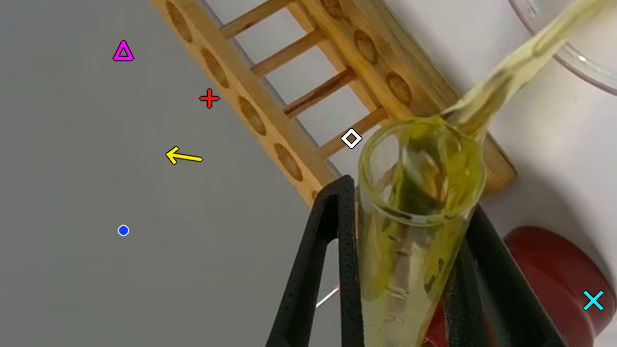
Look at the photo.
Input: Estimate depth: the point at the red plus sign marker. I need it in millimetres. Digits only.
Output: 469
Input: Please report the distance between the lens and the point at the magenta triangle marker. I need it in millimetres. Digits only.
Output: 468
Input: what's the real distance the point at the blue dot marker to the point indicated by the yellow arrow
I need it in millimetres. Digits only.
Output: 73
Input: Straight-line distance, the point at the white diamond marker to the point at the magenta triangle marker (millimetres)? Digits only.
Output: 268
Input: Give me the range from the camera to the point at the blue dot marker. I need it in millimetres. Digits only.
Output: 426
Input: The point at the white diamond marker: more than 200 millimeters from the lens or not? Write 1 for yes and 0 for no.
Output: 1
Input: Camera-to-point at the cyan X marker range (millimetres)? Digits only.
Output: 237
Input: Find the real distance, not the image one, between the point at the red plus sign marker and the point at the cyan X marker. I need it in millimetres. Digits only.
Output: 345
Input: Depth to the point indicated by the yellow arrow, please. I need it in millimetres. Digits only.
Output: 449
